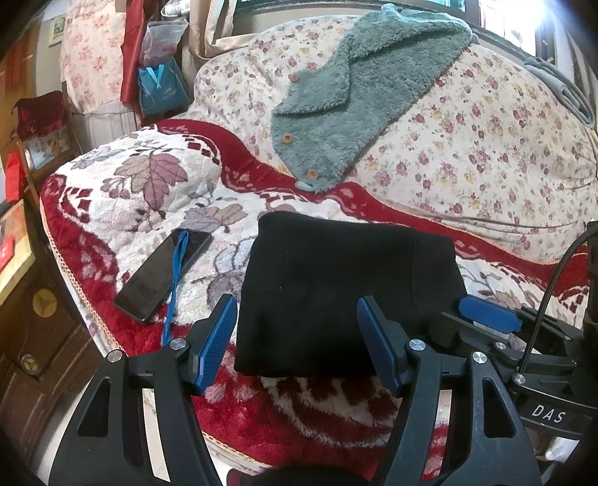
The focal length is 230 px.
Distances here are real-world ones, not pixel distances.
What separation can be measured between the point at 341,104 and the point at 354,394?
0.573 m

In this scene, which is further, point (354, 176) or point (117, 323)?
point (354, 176)

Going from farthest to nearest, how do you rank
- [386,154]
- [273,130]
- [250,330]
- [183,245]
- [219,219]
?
[273,130]
[386,154]
[219,219]
[183,245]
[250,330]

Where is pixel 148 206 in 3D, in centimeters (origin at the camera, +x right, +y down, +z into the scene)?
(-27.0, -7.0, 35.4)

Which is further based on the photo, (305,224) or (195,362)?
(305,224)

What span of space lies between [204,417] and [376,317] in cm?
18.4

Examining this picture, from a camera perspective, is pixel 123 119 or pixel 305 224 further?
pixel 123 119

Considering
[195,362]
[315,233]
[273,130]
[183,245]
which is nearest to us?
[195,362]

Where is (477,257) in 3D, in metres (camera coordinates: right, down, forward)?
(0.342, 0.025, 0.334)

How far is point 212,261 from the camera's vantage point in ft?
0.942

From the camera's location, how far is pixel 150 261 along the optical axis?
0.901ft

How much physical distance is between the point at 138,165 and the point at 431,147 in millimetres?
636

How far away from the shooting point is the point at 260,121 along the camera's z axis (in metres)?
0.565

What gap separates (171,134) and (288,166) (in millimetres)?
323

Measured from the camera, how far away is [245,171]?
54.8 centimetres

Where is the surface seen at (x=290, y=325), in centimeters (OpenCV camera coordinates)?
(-0.4, 5.8, 15.8)

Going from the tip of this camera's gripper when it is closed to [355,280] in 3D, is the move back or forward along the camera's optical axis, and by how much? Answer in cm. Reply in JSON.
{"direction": "forward", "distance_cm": 5.0}

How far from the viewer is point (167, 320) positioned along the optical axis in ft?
0.676

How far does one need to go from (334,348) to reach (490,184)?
1.782 ft

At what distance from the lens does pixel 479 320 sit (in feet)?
0.432

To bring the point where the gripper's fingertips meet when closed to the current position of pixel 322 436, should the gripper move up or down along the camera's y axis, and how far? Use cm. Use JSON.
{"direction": "down", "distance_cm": 12.3}

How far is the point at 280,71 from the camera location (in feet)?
1.758

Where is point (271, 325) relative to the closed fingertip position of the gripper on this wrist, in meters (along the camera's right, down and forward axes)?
(-0.018, 0.024, 0.029)

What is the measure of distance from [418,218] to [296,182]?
0.297m

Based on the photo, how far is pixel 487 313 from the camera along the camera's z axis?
0.415 feet

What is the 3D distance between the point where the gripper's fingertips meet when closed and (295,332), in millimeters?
37

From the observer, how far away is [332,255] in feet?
0.633
